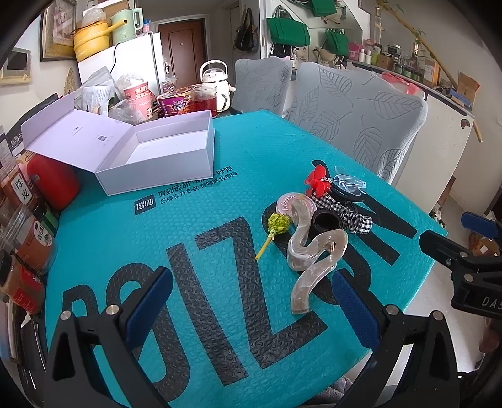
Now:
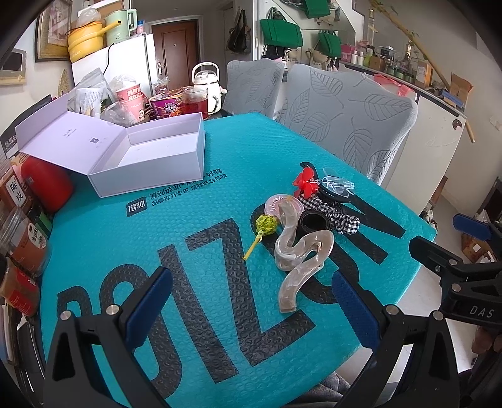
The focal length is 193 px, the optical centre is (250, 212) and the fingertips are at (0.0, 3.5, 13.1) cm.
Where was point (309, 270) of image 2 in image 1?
[322, 270]
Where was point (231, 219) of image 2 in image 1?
[242, 218]
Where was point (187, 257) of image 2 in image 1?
[196, 256]
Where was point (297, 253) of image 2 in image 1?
[310, 253]
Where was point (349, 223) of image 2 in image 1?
[362, 223]
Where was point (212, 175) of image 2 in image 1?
[222, 173]
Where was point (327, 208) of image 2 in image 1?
[339, 207]
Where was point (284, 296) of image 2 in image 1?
[297, 297]
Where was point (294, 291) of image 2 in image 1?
[307, 292]
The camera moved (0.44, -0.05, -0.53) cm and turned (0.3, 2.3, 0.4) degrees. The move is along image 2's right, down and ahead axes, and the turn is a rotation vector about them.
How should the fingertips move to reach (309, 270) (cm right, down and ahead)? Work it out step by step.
Match in image 1: (322, 270)
Lens distortion: small
Corrected for the turn = (322, 270) rotated by (-0.3, -2.3, -0.4) degrees = (314, 270)
Disparity in x = 314 - 309 = 5 px, too small to triangulate
Depth by eye ≈ 17.4 cm
Right of the camera ≈ 5.7 cm
Down from the camera ≈ 5.6 cm
Offset = (right, down, depth) - fingertips = (5.7, 5.6, 17.4) - (0.0, 3.5, 13.1) = (5.7, 2.1, 4.3) cm
Would the fingertips close on that exact spot? no
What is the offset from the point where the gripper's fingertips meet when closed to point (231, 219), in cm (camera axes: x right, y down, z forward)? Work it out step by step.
Match in image 1: (242, 218)
Lens distortion: small
Corrected for the turn = (242, 218) rotated by (-0.3, -2.3, -0.4) degrees = (234, 219)
Disparity in x = 234 - 231 = 3 px, too small to triangulate
Depth by eye ≈ 26.0 cm
Right of the camera = (x - centre x) * depth / focal length = (231 - 250) * 26.0 / 193 = -2.6 cm
Down from the camera = (y - centre y) * depth / focal length = (219 - 212) * 26.0 / 193 = 0.9 cm
Offset = (right, down, depth) - fingertips = (-2.6, 0.9, 26.0) - (0.0, 3.5, 13.1) = (-2.6, -2.6, 12.9) cm
Would the fingertips close on that exact spot? no
